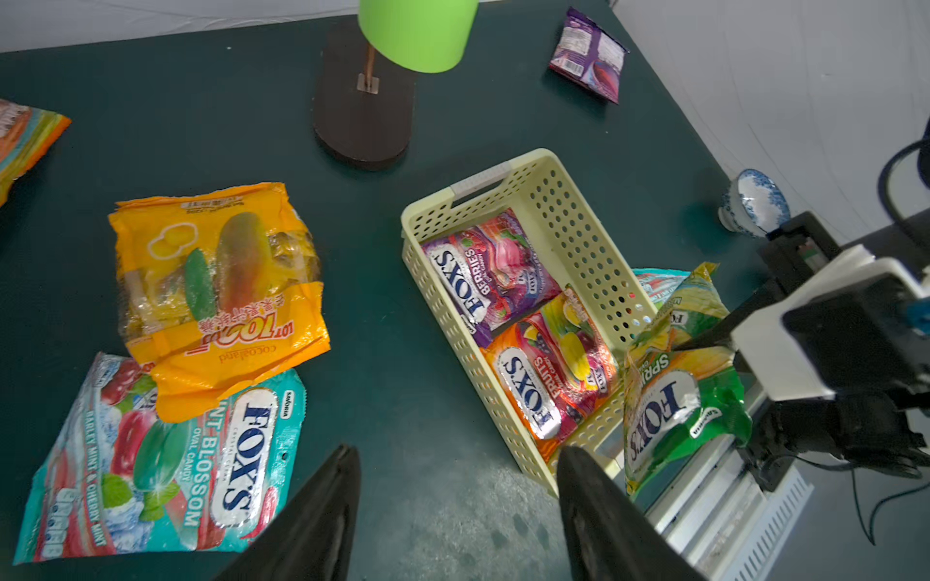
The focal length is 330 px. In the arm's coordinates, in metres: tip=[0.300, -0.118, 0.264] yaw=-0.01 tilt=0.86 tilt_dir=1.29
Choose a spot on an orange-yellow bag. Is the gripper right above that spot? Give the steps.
Orange-yellow bag: at (216, 281)
Where the gripper would land: (385, 425)
Error right in the image ≈ -0.150 m
Error up in the image ≈ 0.108 m
Image right, in the arm's axes = (cos(yaw), sin(yaw)) = (cos(-0.01), sin(-0.01)) = (1.000, -0.010)
Image up, in the arm's axes = (-sin(yaw), cos(yaw)) = (0.010, 1.000)
Move = error right × image right + error up × image up = -0.150 × (1.000, -0.010) + 0.108 × (0.010, 1.000) = (-0.149, 0.110) m
New position = tip + move = (0.300, -0.118) + (-0.149, 0.110) = (0.151, -0.008) m
Distance to move = √((-0.149)² + 0.110²) = 0.185 m
Lined up (within 0.02 m)? 0.185 ≥ 0.02, so no
